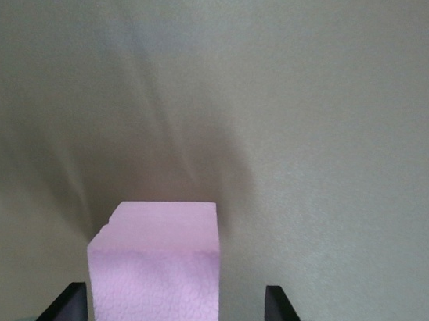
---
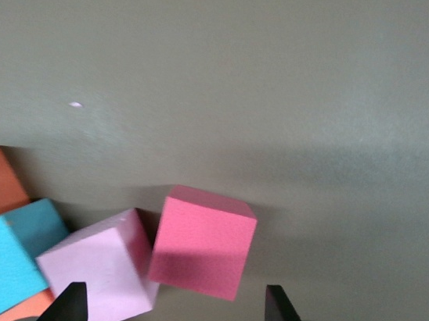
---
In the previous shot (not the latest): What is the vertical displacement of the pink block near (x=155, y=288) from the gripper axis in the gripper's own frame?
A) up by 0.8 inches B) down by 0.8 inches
A
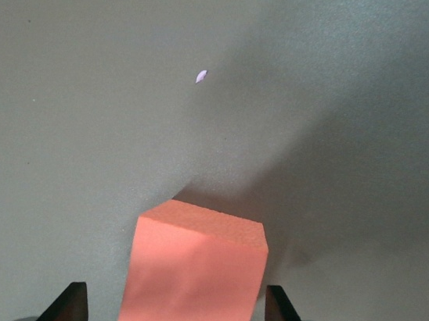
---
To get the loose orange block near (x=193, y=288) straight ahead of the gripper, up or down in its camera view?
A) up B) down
A
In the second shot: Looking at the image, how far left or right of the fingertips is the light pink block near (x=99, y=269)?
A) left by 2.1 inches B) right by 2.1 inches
A
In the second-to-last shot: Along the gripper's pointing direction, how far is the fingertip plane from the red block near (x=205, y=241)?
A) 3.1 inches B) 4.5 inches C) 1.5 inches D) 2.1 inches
C
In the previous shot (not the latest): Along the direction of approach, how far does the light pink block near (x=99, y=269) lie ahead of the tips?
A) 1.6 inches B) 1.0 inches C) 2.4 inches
A
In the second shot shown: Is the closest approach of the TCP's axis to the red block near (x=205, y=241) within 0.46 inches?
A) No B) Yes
A
